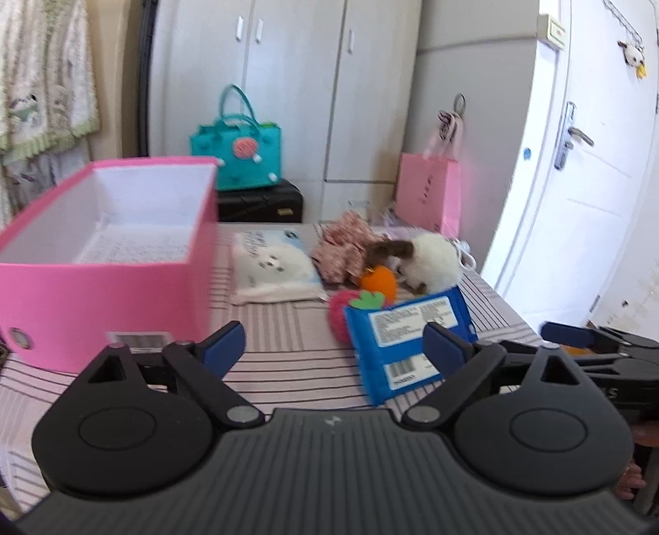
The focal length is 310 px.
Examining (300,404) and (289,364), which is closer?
(300,404)

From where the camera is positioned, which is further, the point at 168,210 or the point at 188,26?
the point at 188,26

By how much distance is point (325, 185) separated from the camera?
50.08 inches

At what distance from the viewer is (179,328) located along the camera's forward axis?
0.18 meters

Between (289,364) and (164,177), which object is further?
(164,177)

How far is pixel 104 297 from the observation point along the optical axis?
153 millimetres

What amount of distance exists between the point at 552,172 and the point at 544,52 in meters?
0.37

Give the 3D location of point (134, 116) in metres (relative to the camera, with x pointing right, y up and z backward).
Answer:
(-0.848, 0.592, -1.026)

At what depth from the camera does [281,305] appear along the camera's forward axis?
31.3 centimetres

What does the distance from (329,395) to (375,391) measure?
3.6 centimetres

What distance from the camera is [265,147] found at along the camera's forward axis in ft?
3.08

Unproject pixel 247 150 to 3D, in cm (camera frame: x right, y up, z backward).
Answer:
(-26.4, 32.4, -90.3)

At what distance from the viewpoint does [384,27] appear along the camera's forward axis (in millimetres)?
991

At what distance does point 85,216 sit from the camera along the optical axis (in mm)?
327

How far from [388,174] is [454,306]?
1.15 m

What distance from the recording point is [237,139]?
880 mm

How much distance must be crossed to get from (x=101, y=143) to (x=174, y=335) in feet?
4.01

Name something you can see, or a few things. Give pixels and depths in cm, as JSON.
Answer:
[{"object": "green leaf", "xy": [369, 300], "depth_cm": 28.2}, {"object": "striped tablecloth", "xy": [288, 371], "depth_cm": 24.0}]
